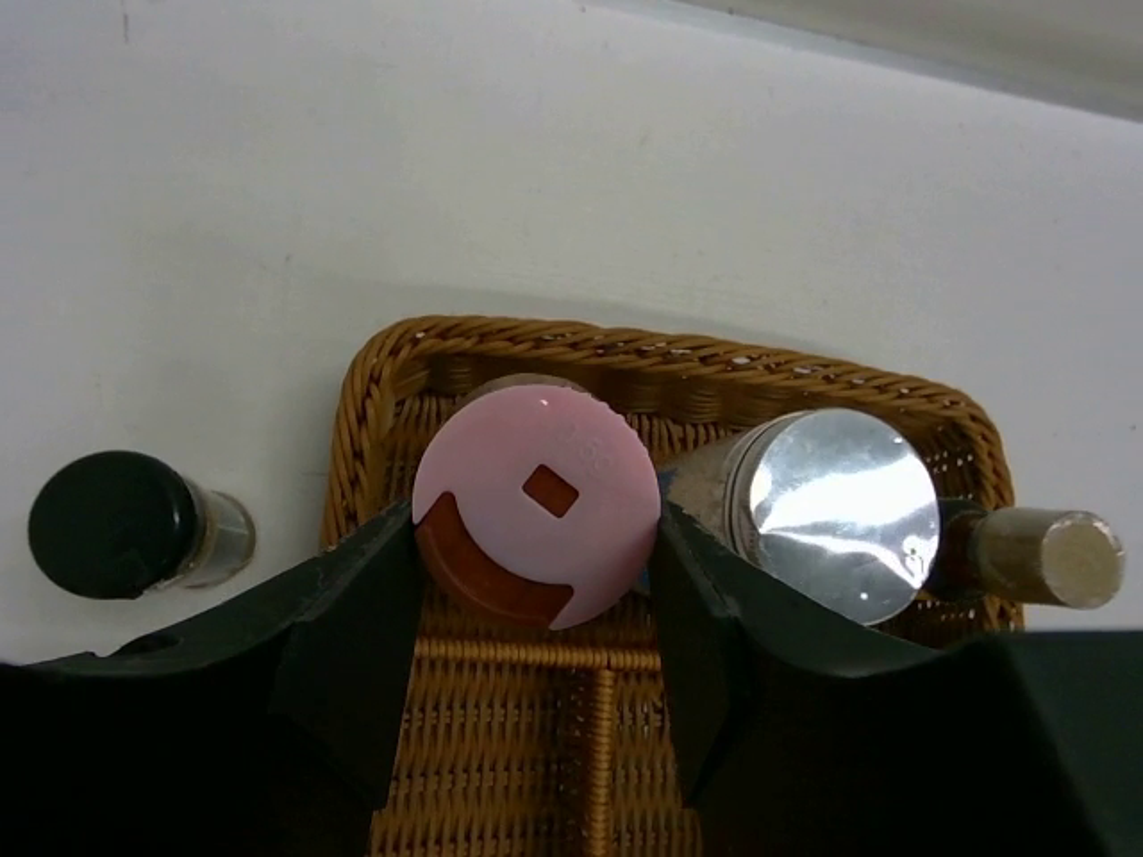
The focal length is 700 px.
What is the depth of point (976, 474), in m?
0.315
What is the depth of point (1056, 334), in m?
0.420
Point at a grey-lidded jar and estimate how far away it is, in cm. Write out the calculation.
Pixel: (818, 495)
Edge pixels: (727, 440), (932, 559)
Span in the image = √((932 - 727)² + (559 - 440)²) = 237 px
True span ≈ 6.3 cm
Depth = focal length · true span / span in the image = 700 · 6.3 / 237 = 18.6 cm
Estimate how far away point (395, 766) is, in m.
0.111
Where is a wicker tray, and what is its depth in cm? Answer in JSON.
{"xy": [533, 740], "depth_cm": 29.6}
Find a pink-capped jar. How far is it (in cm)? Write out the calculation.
Pixel: (538, 486)
Edge pixels: (432, 440), (639, 570)
Span in the image = √((639 - 432)² + (570 - 440)²) = 244 px
True span ≈ 4.5 cm
Depth = focal length · true span / span in the image = 700 · 4.5 / 244 = 12.9 cm
